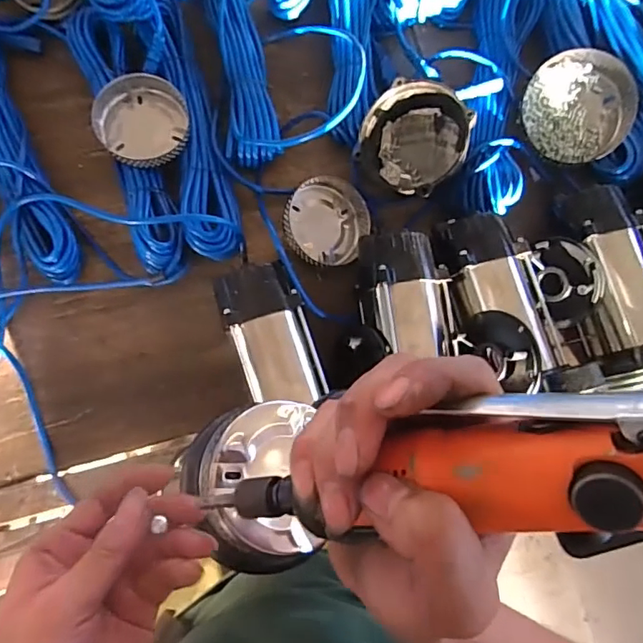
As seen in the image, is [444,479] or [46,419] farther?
[46,419]

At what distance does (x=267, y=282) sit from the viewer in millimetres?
557

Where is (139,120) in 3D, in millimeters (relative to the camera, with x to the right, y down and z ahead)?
(-222, -246, 626)

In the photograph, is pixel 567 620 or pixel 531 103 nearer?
pixel 531 103

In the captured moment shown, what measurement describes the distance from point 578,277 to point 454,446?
493 mm

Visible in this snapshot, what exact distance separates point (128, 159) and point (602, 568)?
1.610 m

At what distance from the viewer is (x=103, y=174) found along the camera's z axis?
2.190ft

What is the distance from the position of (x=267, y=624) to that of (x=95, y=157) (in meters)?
0.586

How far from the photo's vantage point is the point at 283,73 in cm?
71.9

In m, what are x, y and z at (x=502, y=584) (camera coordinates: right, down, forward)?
(0.530, 0.769, 1.493)

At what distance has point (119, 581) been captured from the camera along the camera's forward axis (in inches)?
11.05

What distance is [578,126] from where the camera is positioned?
26.14 inches

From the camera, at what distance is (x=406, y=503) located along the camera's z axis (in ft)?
0.540

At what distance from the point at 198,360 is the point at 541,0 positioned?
2.186 feet

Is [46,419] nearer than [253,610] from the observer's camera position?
No

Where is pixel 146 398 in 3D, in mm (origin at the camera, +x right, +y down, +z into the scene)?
(-206, 90, 604)

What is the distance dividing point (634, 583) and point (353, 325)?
4.723ft

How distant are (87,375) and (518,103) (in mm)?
646

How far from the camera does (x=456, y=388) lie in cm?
17.4

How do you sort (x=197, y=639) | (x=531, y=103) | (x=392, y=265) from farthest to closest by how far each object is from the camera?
(x=531, y=103) > (x=392, y=265) > (x=197, y=639)

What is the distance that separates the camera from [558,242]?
60.2 centimetres

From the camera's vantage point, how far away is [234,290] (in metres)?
0.546

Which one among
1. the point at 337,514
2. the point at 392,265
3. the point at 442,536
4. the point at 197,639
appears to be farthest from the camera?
the point at 392,265
